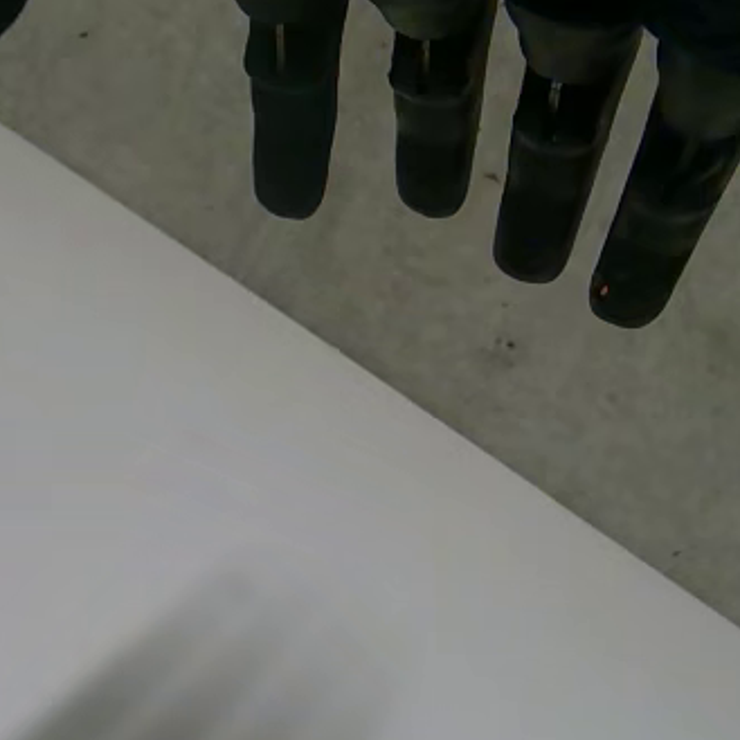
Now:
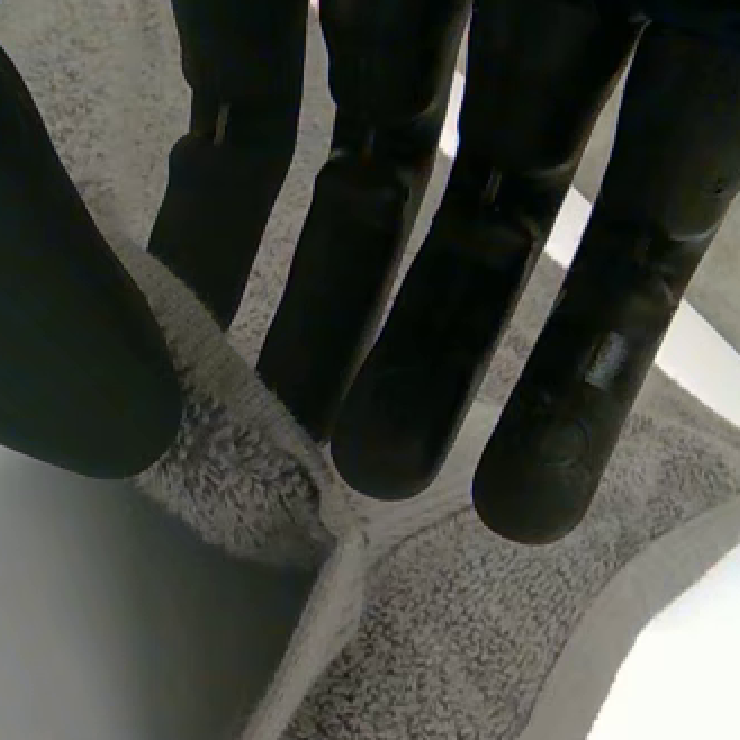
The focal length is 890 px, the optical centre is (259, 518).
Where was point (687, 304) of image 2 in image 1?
[390, 390]
